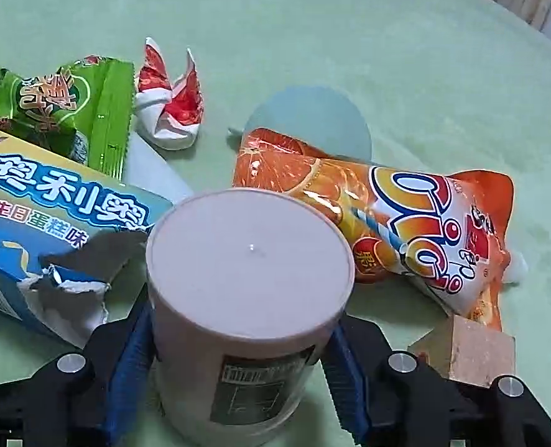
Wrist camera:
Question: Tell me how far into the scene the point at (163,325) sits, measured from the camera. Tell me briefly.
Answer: Maybe 0.079 m.

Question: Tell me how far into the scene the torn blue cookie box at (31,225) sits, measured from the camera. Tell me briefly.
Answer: Maybe 0.098 m.

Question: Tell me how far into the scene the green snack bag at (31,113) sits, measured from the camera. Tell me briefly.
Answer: Maybe 0.127 m.

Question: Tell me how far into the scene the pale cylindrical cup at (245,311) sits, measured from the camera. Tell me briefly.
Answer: Maybe 0.074 m.

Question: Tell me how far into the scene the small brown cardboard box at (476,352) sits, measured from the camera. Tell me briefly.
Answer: Maybe 0.121 m.

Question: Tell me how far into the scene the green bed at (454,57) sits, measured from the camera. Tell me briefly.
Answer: Maybe 0.451 m.

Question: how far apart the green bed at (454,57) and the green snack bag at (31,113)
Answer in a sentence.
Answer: My estimate is 0.508 m.

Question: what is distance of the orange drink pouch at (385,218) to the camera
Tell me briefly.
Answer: Close to 0.139 m.

